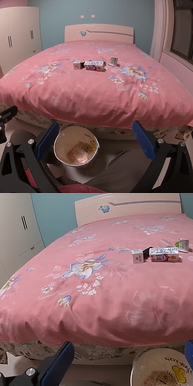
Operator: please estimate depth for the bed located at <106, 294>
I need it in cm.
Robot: ~42 centimeters
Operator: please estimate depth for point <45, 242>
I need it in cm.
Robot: ~272 centimeters
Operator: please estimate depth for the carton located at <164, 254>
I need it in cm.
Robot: ~48 centimeters
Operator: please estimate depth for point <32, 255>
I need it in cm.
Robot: ~240 centimeters
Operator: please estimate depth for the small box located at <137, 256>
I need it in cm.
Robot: ~52 centimeters
